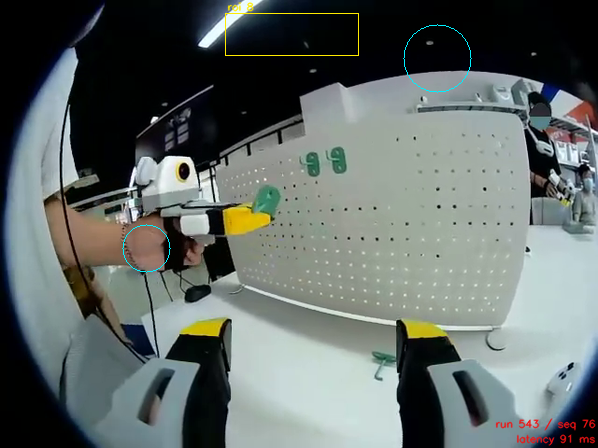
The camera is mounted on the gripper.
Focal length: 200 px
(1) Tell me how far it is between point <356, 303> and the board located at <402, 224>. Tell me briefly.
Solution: Around 187 mm, point to point.
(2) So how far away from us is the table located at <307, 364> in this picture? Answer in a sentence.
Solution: It's about 276 mm away.
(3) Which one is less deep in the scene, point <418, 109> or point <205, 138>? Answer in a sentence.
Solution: Pretty sure it's point <205, 138>.
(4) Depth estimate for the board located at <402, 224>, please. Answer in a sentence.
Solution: The depth is 285 mm.
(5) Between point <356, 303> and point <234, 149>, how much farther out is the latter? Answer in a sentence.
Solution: Point <234, 149> sits 4093 mm further back.
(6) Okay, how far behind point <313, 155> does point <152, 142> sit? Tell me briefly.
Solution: Just about 329 mm.
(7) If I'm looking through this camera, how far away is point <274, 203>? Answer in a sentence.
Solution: I'd estimate 200 mm.
